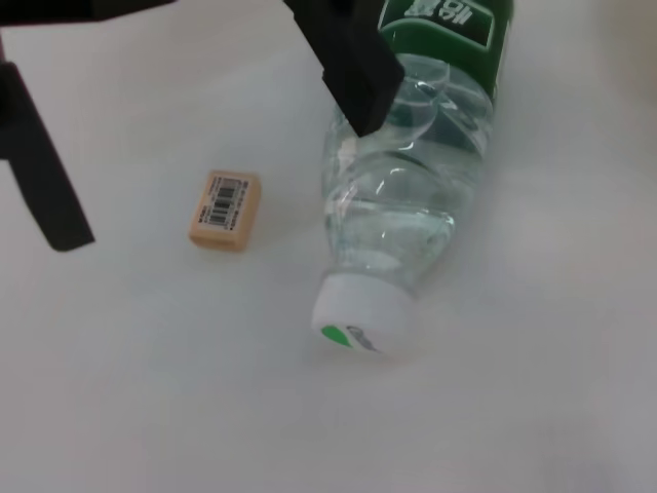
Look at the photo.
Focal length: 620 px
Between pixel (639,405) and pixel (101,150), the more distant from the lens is pixel (101,150).
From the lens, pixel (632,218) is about 24 cm away.
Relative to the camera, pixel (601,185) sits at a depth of 25 cm.
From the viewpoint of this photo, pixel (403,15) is 23 cm away.
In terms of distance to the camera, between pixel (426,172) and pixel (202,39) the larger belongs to pixel (202,39).
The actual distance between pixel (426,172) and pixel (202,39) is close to 16 cm.
